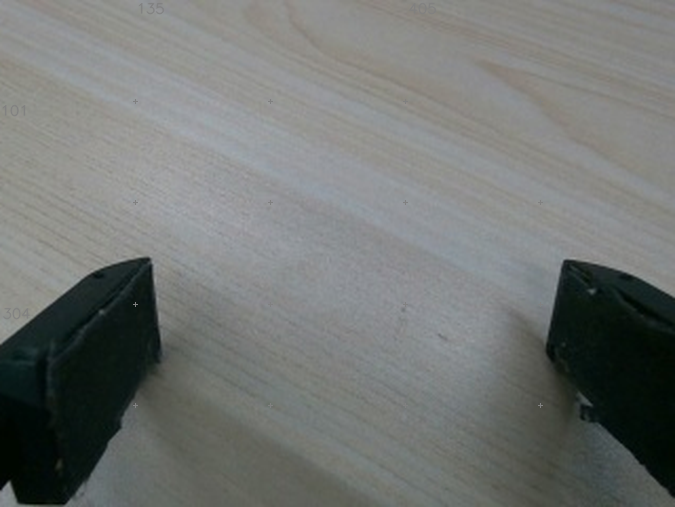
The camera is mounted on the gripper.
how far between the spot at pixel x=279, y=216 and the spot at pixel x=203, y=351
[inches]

1.5 inches.

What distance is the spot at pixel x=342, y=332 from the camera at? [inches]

4.1 inches.

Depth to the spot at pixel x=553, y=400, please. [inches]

4.0 inches.

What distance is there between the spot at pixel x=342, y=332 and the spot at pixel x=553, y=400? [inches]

1.9 inches.

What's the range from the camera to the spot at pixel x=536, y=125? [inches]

5.4 inches.

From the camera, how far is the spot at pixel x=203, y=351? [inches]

4.0 inches.

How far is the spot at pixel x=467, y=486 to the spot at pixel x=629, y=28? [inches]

6.1 inches.

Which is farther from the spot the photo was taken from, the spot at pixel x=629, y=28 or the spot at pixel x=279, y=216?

The spot at pixel x=629, y=28.

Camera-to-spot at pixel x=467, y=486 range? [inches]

3.6 inches.

